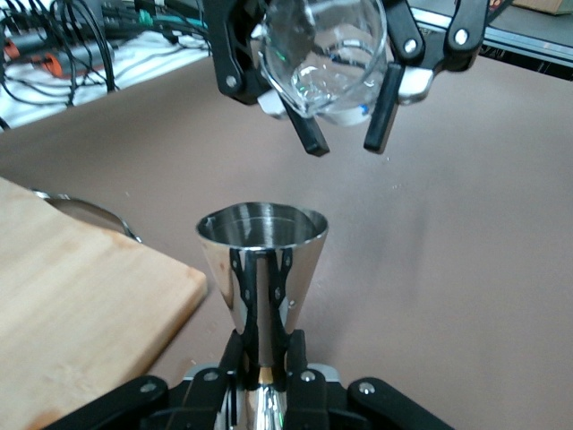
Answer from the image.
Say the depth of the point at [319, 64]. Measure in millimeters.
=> I'd say 176 mm.
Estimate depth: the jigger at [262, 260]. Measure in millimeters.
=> I'd say 102 mm.
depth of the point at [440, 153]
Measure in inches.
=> Around 18.8 in.
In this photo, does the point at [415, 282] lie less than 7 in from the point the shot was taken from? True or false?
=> False
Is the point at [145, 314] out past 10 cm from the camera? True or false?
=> True
